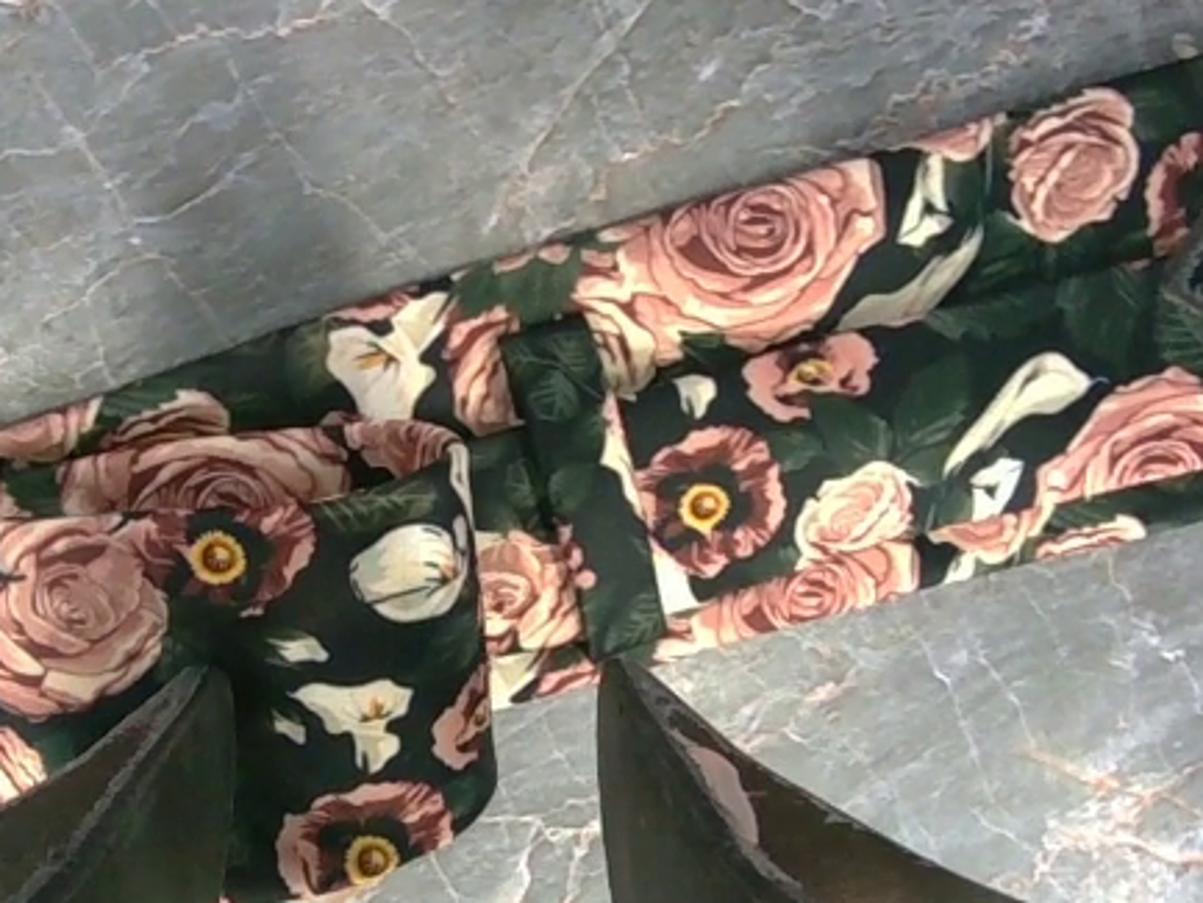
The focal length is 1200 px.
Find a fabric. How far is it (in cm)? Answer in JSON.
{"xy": [820, 393], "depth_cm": 16.8}
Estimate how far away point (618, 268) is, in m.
0.17
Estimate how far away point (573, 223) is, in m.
0.17
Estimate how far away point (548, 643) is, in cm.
17.5
